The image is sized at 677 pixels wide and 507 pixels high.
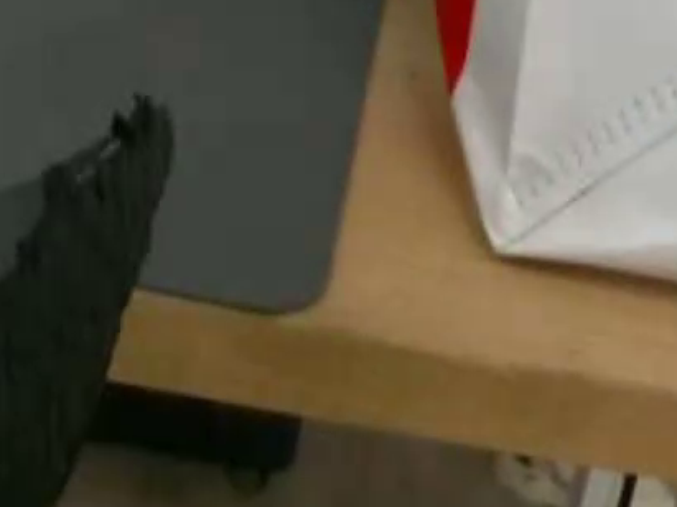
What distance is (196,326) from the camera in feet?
0.678

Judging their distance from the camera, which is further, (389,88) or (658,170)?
(389,88)

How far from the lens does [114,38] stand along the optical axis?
314 millimetres

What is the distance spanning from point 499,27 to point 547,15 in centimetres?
1.7

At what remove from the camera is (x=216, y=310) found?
0.205m

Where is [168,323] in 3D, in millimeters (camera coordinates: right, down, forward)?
(-41, 12, 207)

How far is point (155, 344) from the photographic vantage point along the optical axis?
0.688ft

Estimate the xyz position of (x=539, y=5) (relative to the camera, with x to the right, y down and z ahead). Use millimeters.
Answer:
(56, -51, 213)

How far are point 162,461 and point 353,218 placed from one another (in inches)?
41.54

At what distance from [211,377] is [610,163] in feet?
0.381

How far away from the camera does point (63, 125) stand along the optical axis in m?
0.261

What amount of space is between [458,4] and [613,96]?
58 millimetres

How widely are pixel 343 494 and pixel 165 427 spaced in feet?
0.897

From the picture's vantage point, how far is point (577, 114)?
218 millimetres

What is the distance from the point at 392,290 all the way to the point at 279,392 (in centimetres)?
3.6

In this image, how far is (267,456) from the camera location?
122.3 centimetres

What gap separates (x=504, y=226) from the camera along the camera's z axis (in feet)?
0.759

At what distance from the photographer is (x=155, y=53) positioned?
30.9 centimetres

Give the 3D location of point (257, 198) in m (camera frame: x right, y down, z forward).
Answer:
(-0.023, -0.013, 0.243)
